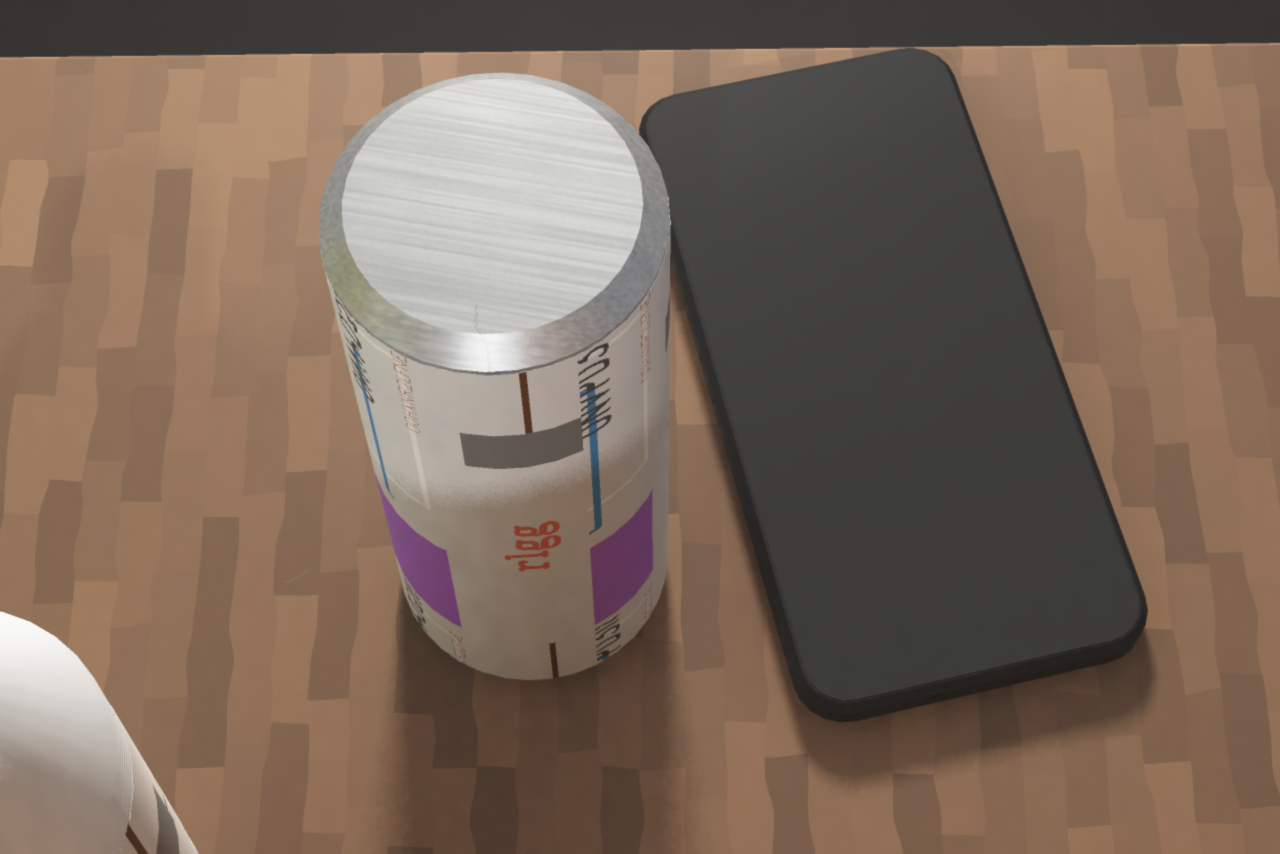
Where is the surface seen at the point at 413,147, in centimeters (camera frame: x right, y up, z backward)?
(-3.4, 4.2, -35.5)

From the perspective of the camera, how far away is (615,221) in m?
0.349

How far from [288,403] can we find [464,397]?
145 mm

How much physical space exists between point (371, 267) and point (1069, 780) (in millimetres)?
184

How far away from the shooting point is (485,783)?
0.449 m

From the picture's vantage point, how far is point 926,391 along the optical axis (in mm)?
478

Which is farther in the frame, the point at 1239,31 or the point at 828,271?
the point at 1239,31

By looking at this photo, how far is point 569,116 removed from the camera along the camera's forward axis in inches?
14.07

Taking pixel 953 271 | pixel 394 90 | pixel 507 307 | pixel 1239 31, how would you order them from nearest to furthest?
pixel 507 307 → pixel 953 271 → pixel 394 90 → pixel 1239 31

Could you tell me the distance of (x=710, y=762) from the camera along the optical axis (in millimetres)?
451

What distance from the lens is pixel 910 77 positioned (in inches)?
20.19

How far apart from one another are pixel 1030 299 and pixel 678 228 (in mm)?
75

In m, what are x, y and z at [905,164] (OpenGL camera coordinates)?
(0.057, 0.056, -0.503)

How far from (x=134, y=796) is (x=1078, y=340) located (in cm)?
22.4

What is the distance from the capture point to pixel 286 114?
1.705ft

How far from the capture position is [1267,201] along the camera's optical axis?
50.7 cm

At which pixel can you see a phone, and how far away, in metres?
(887, 389), 0.478 metres

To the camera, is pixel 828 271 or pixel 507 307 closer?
pixel 507 307
